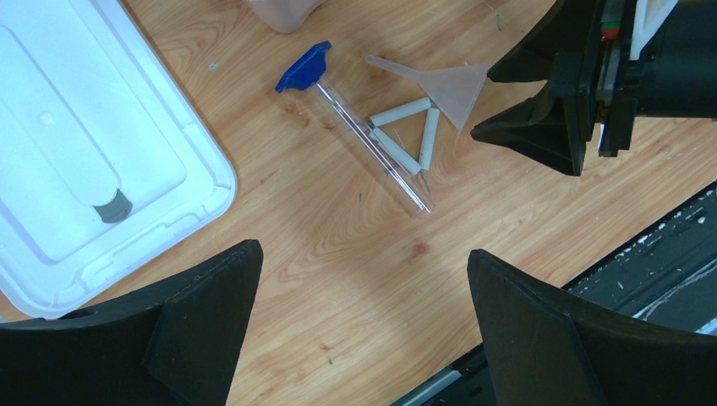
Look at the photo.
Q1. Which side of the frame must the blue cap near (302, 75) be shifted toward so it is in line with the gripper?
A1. right

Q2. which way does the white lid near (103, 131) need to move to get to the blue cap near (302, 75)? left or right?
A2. right

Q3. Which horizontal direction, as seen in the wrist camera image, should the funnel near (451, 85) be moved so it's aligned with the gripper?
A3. left

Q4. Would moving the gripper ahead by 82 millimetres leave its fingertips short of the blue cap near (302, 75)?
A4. yes

